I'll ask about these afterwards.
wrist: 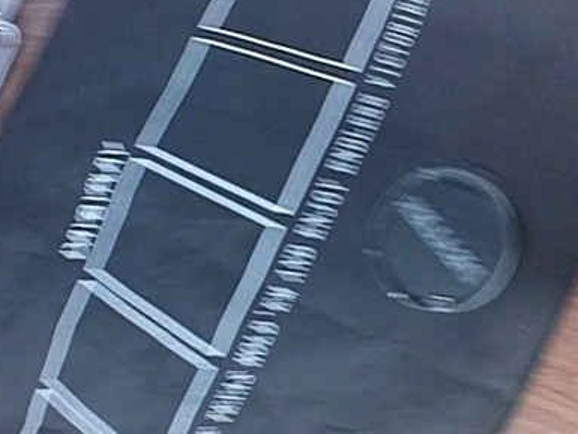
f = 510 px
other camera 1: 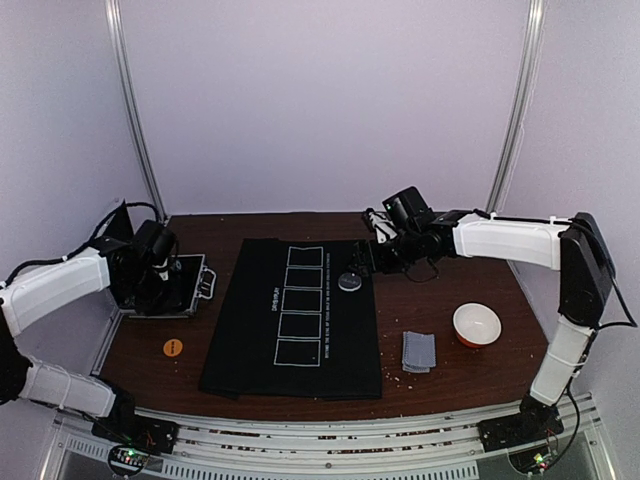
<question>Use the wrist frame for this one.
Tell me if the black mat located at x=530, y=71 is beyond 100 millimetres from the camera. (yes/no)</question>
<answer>Yes.</answer>
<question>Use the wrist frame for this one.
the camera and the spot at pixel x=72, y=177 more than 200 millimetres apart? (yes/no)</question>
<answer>Yes.</answer>
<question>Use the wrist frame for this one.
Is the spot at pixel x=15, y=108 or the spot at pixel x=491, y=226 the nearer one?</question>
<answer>The spot at pixel x=491, y=226.</answer>
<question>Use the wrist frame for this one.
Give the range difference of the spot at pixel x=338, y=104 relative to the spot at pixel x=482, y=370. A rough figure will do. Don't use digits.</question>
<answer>Forty-nine millimetres.</answer>
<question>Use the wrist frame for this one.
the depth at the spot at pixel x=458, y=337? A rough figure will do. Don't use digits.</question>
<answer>One hundred ninety-seven millimetres.</answer>
